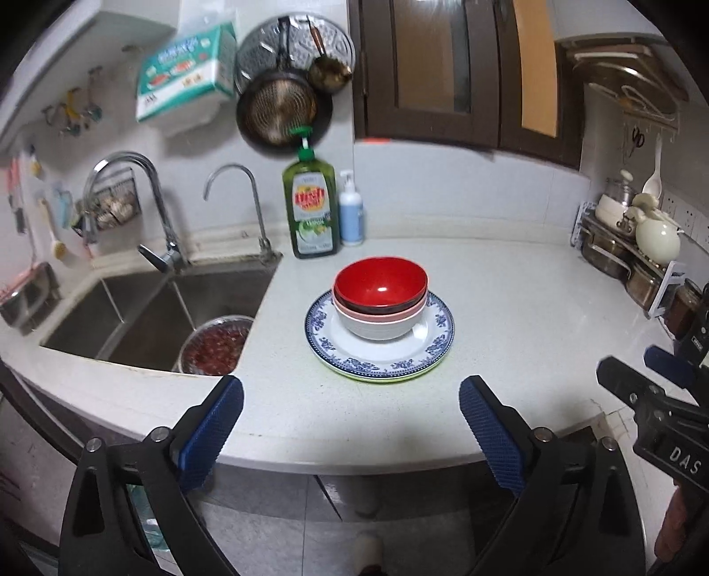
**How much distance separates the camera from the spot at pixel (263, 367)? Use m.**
About 0.355m.

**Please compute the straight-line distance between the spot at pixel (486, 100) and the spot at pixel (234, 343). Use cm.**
About 81.8cm.

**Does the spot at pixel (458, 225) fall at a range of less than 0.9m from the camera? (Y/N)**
Y.

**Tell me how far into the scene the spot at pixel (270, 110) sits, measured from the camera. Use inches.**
About 18.2in.

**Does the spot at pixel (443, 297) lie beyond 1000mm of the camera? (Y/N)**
N.

